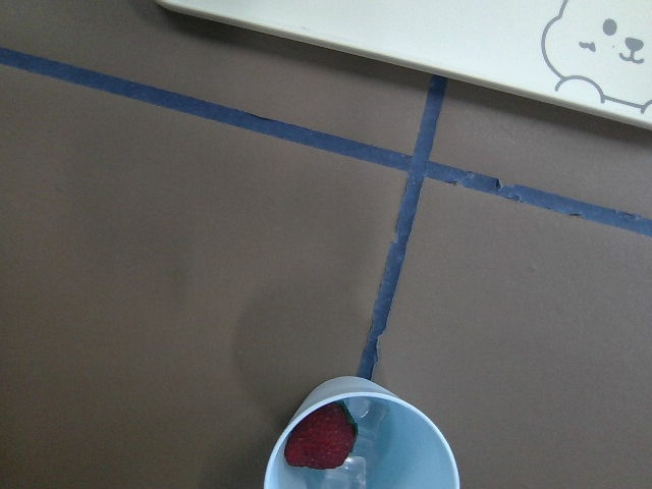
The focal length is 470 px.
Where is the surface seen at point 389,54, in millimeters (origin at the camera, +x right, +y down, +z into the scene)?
(37, -112, 274)

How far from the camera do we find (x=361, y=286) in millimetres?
272

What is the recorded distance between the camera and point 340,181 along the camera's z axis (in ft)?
0.905

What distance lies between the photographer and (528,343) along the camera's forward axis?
0.273m

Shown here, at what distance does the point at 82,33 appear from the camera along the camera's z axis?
27.6cm

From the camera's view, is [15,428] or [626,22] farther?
[626,22]

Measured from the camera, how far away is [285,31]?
10.75 inches

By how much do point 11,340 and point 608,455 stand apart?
34.5cm

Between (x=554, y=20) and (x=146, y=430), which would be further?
(x=554, y=20)

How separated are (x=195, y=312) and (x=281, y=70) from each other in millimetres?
149

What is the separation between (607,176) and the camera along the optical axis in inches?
11.07

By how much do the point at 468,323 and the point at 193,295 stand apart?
158mm

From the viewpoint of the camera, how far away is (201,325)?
0.879 feet

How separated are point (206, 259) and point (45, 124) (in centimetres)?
12.1

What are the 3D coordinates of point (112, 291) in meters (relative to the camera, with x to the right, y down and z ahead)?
(-0.121, 0.025, 0.268)

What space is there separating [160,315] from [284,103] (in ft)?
0.464

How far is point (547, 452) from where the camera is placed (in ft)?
0.885

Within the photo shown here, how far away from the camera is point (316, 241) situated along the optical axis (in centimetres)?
27.3

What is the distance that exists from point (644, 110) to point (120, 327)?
1.093ft

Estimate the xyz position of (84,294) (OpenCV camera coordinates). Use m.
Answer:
(-0.137, 0.027, 0.267)
